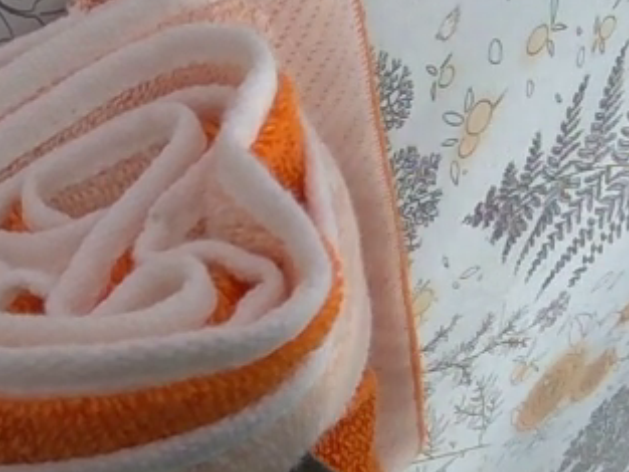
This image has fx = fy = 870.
the surface at (x=111, y=318) / the surface at (x=13, y=39) distance: 5.6 centimeters.
the surface at (x=13, y=39) z distance from camera: 13.3 centimeters.
closer to camera (the surface at (x=390, y=314) vs the surface at (x=111, y=318)): The surface at (x=111, y=318).
straight-line distance the surface at (x=537, y=252) to the surface at (x=473, y=191): 6.5 centimeters.
the surface at (x=473, y=191) or the surface at (x=537, y=252) in front: The surface at (x=473, y=191).
